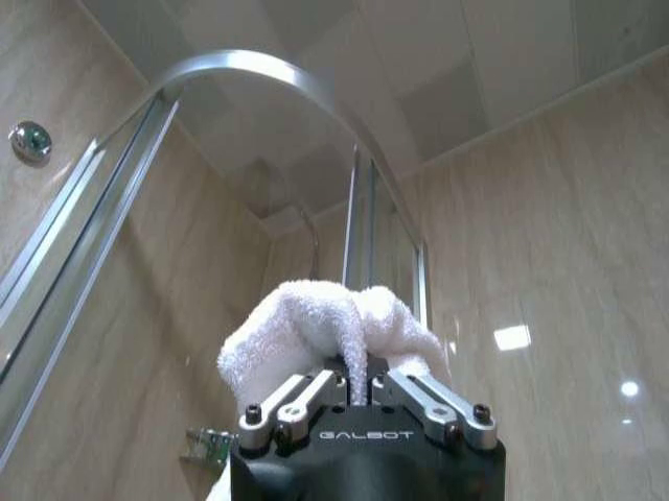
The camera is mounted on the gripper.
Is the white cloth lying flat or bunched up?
Bunched up.
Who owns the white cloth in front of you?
I can't tell from the photo who owns it.
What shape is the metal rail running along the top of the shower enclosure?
It is curved, like an arch.
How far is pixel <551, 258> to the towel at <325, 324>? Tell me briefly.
Close to 1.091 m.
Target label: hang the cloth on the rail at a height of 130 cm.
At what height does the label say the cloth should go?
The label says it should go at 130 cm.
